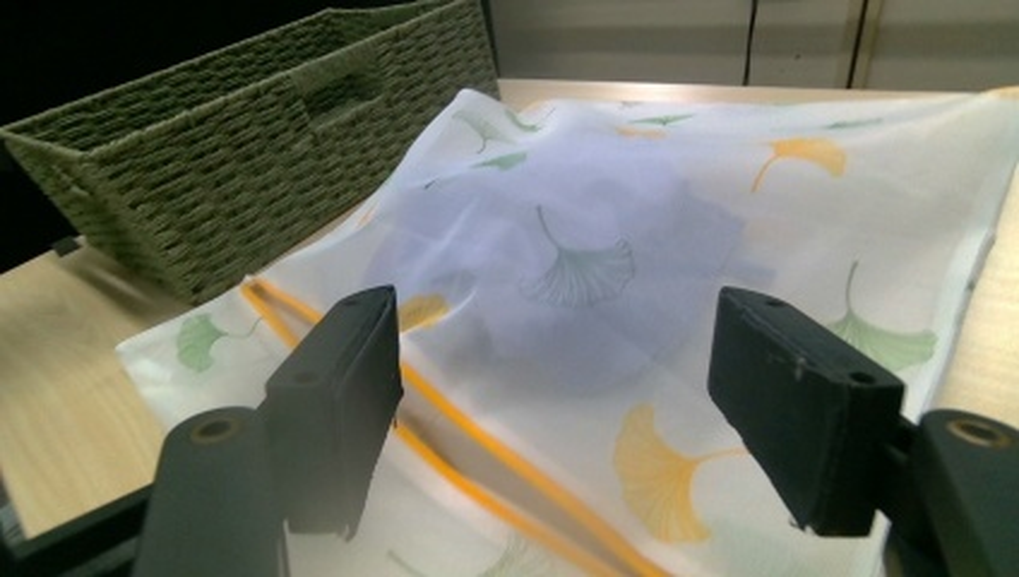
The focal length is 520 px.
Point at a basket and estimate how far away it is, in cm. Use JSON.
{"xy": [207, 162], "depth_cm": 36.5}
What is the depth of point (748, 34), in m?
1.300
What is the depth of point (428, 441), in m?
0.230
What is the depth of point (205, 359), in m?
0.324
